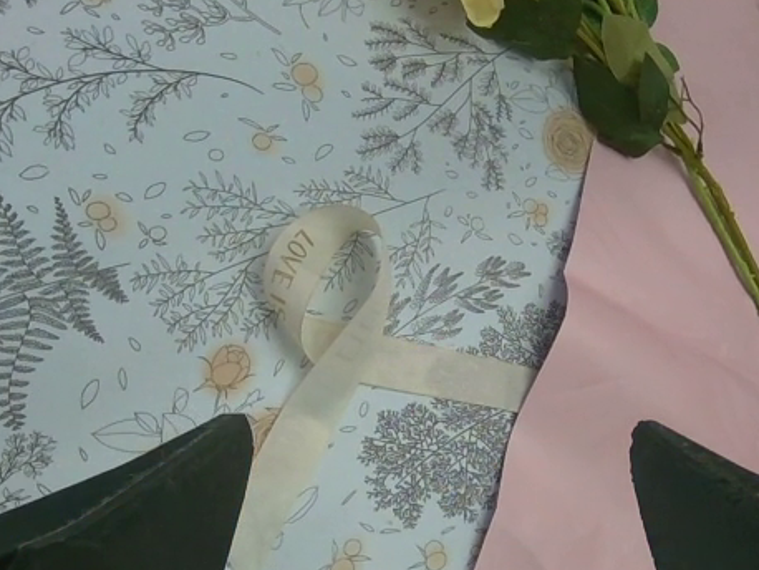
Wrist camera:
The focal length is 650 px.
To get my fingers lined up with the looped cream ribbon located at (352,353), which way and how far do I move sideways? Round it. Left by 0.04m
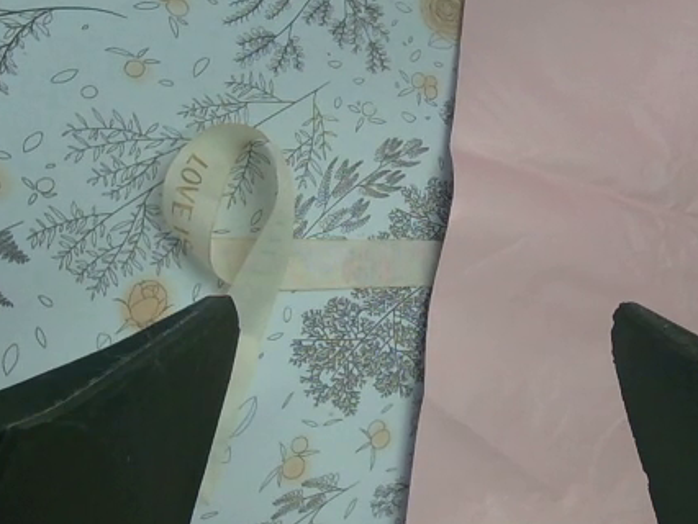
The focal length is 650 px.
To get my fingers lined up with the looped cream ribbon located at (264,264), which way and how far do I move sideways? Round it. Left by 0.08m
